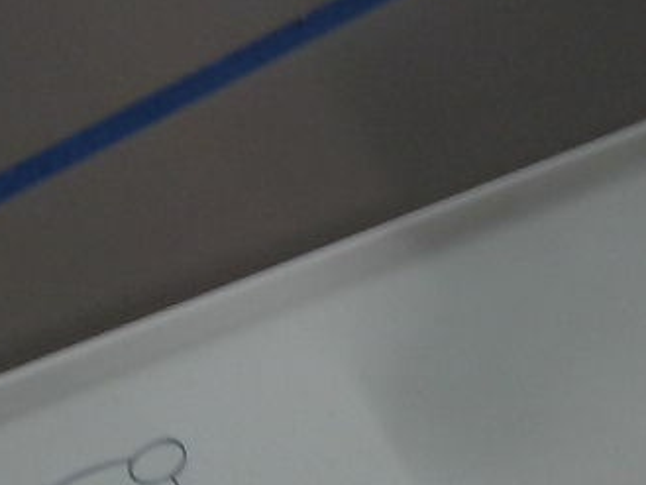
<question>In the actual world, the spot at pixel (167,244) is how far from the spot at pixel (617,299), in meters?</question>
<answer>0.151 meters</answer>
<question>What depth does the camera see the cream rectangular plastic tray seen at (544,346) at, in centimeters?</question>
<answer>30.8 centimeters</answer>
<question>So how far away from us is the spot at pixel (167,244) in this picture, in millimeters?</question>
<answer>307 millimeters</answer>
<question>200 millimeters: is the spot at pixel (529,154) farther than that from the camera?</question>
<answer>yes</answer>
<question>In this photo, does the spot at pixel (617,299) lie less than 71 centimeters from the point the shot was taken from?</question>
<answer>yes</answer>
